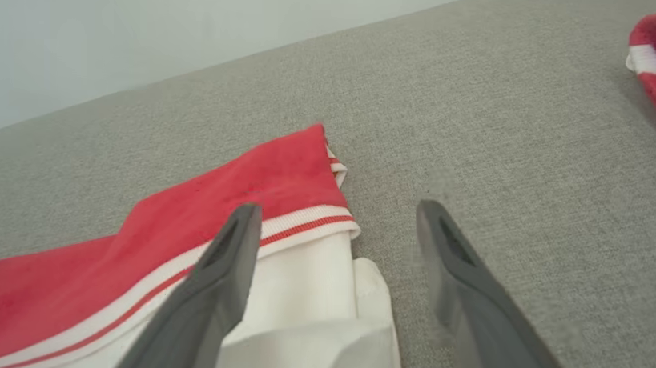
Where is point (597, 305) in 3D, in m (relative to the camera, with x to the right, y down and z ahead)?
(0.091, 0.041, 0.125)

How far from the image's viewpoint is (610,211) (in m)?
0.15

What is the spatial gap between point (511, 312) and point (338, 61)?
0.27 meters

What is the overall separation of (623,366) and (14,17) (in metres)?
0.71

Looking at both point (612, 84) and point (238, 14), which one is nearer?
point (612, 84)

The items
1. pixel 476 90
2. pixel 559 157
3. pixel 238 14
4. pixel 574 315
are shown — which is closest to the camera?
pixel 574 315

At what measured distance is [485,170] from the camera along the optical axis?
0.18 meters

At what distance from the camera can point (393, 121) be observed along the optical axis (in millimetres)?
223

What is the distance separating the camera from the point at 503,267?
14.2 cm

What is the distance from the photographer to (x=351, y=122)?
232mm

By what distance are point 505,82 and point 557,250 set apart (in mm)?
122

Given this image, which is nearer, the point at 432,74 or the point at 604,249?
the point at 604,249

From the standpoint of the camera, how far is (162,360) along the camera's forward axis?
2.60 inches

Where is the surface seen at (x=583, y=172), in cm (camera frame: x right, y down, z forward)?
(11.2, -0.5, 16.5)

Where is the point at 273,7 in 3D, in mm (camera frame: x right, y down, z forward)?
(-71, -234, 539)

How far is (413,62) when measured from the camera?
0.899 feet

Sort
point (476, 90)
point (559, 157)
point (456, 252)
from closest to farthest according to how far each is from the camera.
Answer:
point (456, 252), point (559, 157), point (476, 90)

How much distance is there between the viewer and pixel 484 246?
0.15m

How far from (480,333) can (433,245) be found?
1.04 inches

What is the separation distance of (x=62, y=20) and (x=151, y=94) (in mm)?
303

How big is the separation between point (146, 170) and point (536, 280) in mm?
219

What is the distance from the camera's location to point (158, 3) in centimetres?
53.3

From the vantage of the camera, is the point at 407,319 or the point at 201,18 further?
the point at 201,18
